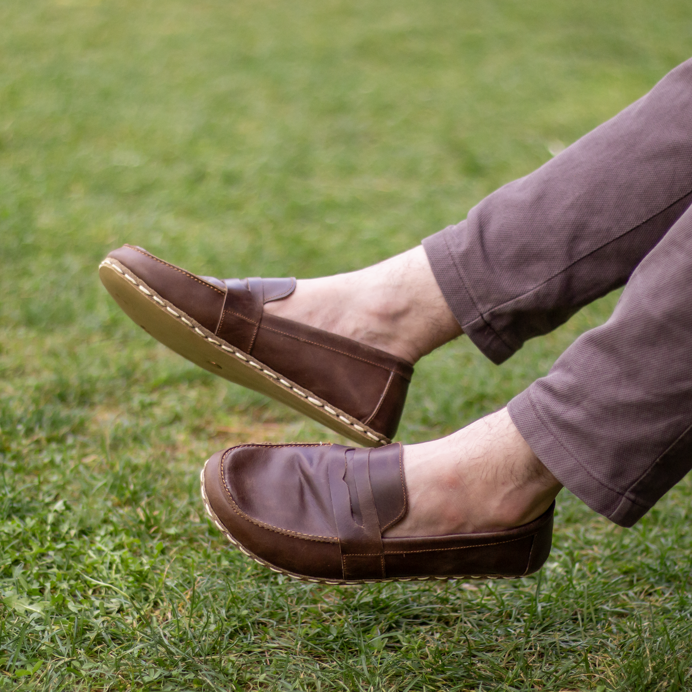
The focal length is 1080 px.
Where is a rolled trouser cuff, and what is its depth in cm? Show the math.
Position in the image: (461, 293)
Opposite edges: (435, 233), (496, 365)
Size in pixels = √((496 - 435)² + (365 - 233)²) = 145 px
Physical size ≈ 12.1 cm
Depth = focal length × physical size / size in pixels = 1080 × 12.1 / 145 = 90.1 cm
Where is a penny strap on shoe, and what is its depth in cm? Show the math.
Position in the image: (364, 506)
Opposite edges: (361, 578), (365, 450)
Size in pixels = √((365 - 361)² + (578 - 450)²) = 128 px
Physical size ≈ 9.9 cm
Depth = focal length × physical size / size in pixels = 1080 × 9.9 / 128 = 83.5 cm
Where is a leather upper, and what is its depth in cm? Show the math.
Position in the image: (351, 515)
Opposite edges: (207, 482), (542, 563)
Size in pixels = √((542 - 207)² + (563 - 482)²) = 345 px
Physical size ≈ 26.7 cm
Depth = focal length × physical size / size in pixels = 1080 × 26.7 / 345 = 83.6 cm
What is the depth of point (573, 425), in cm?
76.6
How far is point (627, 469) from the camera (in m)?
0.76
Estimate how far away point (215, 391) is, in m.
1.22
